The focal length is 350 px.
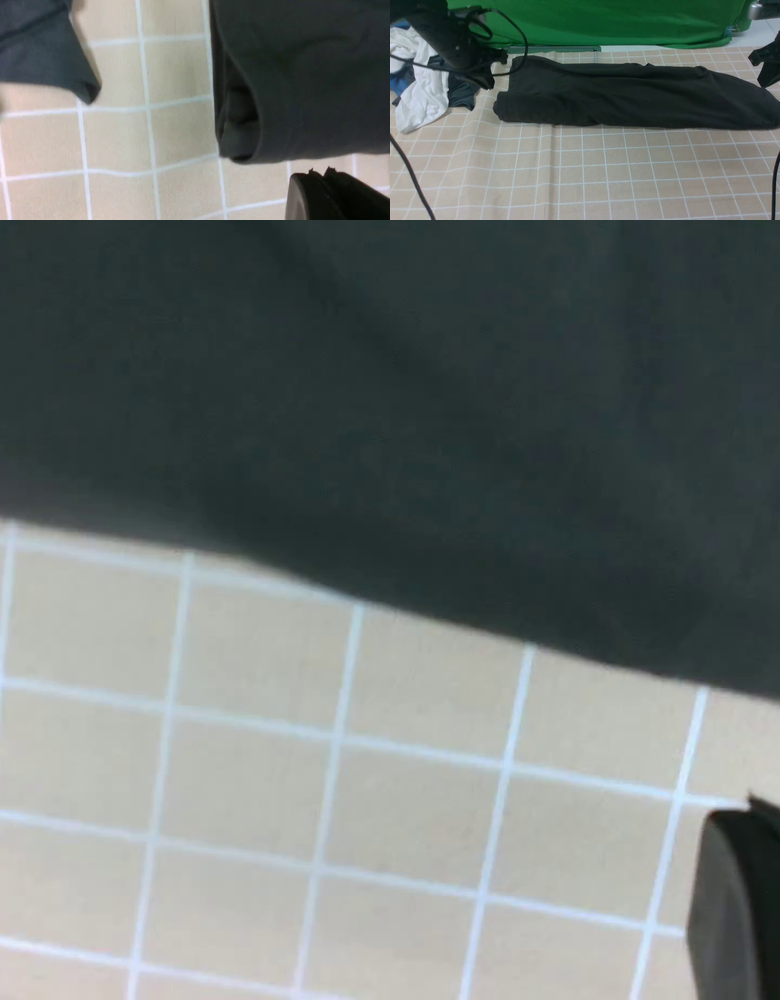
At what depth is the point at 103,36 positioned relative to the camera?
197 mm

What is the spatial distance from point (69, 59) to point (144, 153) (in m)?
0.07

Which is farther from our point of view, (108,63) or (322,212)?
(108,63)

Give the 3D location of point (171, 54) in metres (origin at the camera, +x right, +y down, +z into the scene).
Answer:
(-0.014, -0.033, 0.206)

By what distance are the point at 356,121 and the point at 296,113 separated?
41mm

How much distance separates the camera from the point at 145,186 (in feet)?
0.70

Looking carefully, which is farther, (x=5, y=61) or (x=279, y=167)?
(x=279, y=167)

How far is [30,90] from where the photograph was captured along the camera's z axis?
196 mm

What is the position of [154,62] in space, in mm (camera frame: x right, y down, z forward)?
(-23, -28, 205)

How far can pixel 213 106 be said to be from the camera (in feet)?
0.70

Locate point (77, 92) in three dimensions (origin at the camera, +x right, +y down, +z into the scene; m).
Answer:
(-0.066, -0.010, 0.198)

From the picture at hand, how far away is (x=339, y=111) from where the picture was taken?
0.21m

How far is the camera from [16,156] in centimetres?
20.0

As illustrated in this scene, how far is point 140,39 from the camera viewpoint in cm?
20.0

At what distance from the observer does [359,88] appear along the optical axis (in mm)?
216

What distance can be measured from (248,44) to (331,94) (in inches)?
2.26

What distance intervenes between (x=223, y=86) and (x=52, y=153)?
0.354 feet

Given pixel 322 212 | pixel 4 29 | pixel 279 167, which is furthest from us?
pixel 279 167

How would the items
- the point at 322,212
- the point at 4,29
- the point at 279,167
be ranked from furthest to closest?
the point at 279,167 → the point at 4,29 → the point at 322,212

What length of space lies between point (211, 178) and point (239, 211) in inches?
1.14

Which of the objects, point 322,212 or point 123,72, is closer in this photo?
point 322,212

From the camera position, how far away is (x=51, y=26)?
18.5 cm

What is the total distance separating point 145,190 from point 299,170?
10.0 cm
